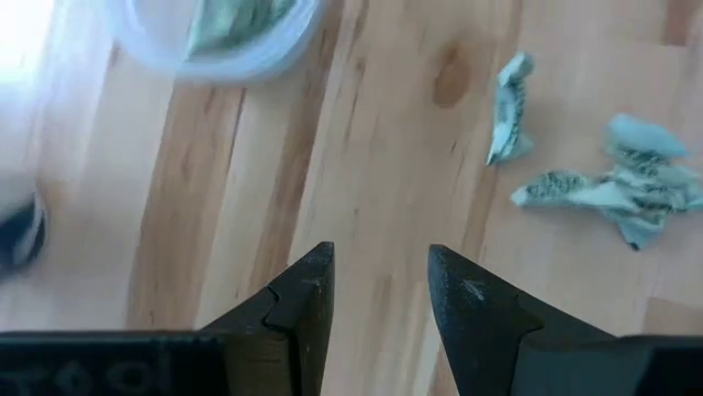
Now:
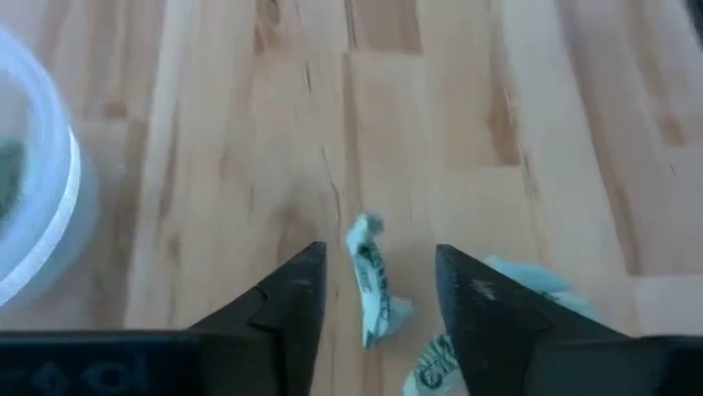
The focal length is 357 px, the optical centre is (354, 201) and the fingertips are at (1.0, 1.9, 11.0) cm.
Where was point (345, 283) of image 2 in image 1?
[484, 114]
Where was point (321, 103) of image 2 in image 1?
out of view
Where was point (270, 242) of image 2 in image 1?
[430, 77]
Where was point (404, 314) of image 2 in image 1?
[527, 146]
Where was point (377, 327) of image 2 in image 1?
[502, 150]
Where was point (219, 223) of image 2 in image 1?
[395, 53]
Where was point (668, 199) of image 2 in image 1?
out of view
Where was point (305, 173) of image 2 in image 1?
[473, 17]
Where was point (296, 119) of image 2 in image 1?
out of view
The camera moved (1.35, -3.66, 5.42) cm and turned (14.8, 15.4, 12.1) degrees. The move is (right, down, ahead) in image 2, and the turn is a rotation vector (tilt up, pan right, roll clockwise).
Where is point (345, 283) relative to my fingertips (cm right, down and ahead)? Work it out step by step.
In image 1: (484, 114)
Lens distortion: small
With the camera's turn undone = (484, 114) rotated by (-14.8, -15.4, -12.1) degrees = (371, 196)
Shift in y = 196 - 283 = -87 px
Pixels from centre = 196 - 201 = -5 px
Depth = (focal length * move down - pixels from centre * move ahead) / shift = (357 * (-3.66) - (-5) * 5.42) / (-87) = (-1306.62 - (-27.1)) / (-87) = -1279.52 / (-87) = 14.7 cm
Right of the camera = (x - centre x) * depth / focal length = (345 - 354) * 14.7 / 357 = -0.4 cm
Down from the camera = (y - centre y) * depth / focal length = (283 - 201) * 14.7 / 357 = 3.4 cm
From the fingertips = (right, down, depth) - fingertips = (-0.4, 3.4, 14.7) - (1.0, 1.9, 11.0) = (-1.4, 1.5, 3.7) cm
Between the fingers? no
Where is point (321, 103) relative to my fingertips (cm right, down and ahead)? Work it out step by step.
In image 1: out of view, so can't triangulate
Depth ~ 17.3 cm
Right of the camera = (x - centre x) * depth / focal length = (321 - 354) * 17.3 / 357 = -1.6 cm
Down from the camera = (y - centre y) * depth / focal length = (103 - 201) * 17.3 / 357 = -4.7 cm
From the fingertips = (right, down, depth) - fingertips = (-1.6, -4.7, 17.3) - (1.0, 1.9, 11.0) = (-2.6, -6.6, 6.3) cm
Between the fingers? no
